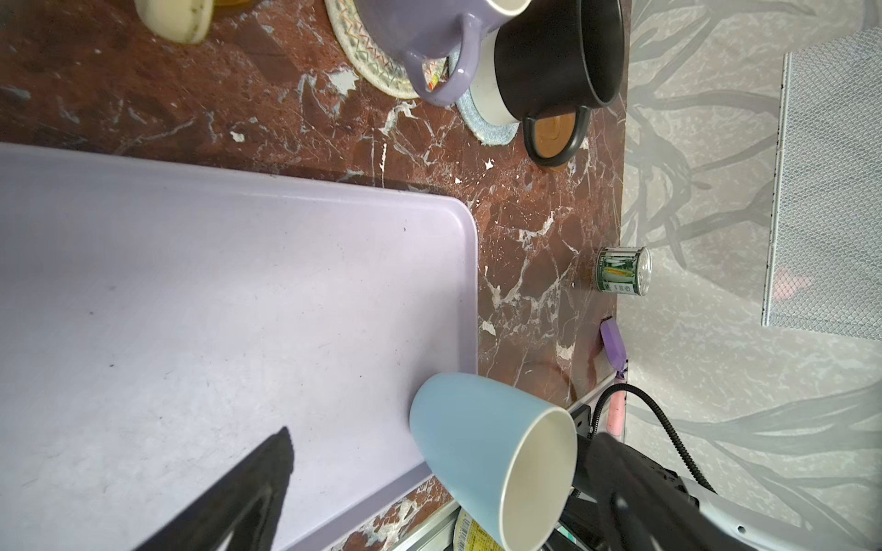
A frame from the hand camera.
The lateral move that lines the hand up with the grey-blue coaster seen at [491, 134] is 5 centimeters right.
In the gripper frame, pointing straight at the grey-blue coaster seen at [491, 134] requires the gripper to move up.
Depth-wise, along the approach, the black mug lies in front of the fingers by 19 centimeters.
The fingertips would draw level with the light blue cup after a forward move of 6 centimeters.
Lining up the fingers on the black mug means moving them 8 centimeters right and 12 centimeters up.
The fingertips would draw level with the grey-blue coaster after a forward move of 27 centimeters.
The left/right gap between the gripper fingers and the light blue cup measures 3 centimeters right.
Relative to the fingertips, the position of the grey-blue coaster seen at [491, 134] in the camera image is higher.
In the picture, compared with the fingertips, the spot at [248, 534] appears lower.
